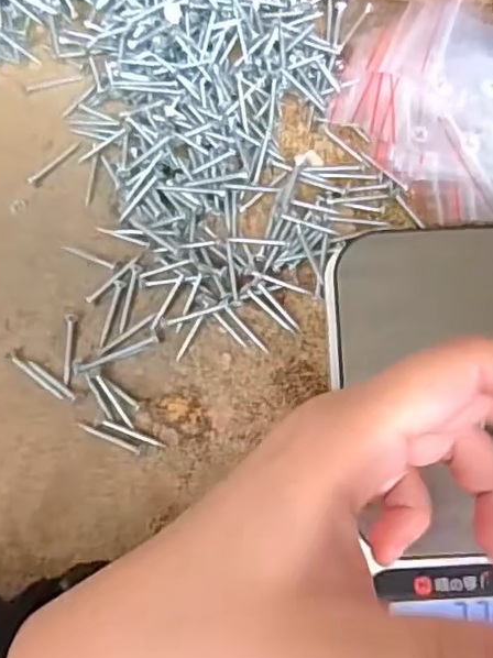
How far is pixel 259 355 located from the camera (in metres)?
0.310

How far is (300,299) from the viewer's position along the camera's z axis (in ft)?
1.032

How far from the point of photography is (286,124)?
0.346 metres

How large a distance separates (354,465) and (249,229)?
201 mm

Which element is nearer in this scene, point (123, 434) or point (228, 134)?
point (123, 434)

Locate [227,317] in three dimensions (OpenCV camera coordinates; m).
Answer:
(-0.008, -0.006, 0.315)

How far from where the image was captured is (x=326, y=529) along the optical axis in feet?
0.479

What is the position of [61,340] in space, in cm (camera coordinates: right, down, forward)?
(-8.8, 0.5, 32.1)

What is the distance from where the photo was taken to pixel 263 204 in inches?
13.10

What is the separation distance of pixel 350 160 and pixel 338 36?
3.07 inches

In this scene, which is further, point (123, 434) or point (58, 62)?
point (58, 62)

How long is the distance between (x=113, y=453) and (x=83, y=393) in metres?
0.032

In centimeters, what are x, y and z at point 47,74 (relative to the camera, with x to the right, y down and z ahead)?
(-10.9, -14.2, 36.9)

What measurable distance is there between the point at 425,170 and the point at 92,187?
0.567 feet

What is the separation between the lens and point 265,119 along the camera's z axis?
344 millimetres

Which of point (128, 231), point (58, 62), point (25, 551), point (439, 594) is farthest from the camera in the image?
point (58, 62)

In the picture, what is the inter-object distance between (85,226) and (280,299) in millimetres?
108

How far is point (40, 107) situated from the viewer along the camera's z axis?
0.361 metres

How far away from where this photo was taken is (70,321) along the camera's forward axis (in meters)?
0.322

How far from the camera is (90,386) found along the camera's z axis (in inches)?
12.19

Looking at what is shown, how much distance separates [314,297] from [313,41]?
14.7 centimetres

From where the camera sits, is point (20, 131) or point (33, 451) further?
point (20, 131)

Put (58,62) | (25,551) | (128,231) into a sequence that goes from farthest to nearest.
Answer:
(58,62), (128,231), (25,551)
